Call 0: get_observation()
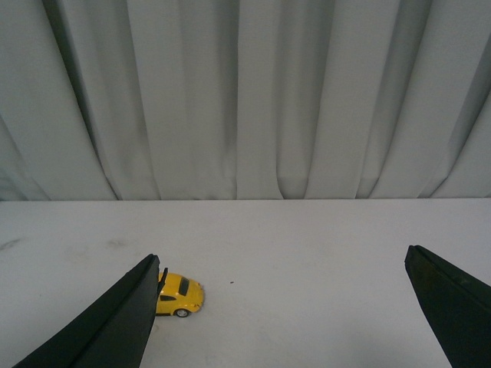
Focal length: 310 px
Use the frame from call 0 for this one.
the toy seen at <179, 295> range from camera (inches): 13.9
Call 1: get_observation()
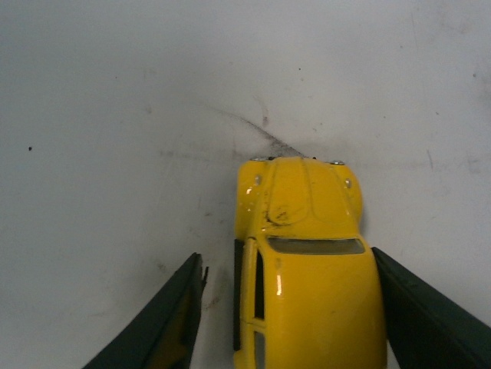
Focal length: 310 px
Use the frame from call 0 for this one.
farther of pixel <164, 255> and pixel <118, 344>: pixel <164, 255>
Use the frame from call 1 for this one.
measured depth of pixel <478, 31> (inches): 6.8
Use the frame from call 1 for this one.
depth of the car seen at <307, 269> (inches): 3.2
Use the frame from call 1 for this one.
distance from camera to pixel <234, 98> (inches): 5.6
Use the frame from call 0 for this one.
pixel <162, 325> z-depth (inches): 14.2
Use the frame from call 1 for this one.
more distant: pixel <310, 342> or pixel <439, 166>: pixel <439, 166>
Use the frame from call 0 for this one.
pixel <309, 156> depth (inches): 20.2
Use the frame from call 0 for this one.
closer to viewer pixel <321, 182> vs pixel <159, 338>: pixel <159, 338>
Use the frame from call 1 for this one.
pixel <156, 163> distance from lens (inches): 5.1
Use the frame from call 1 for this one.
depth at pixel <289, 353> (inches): 2.9
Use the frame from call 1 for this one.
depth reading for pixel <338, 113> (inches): 5.8
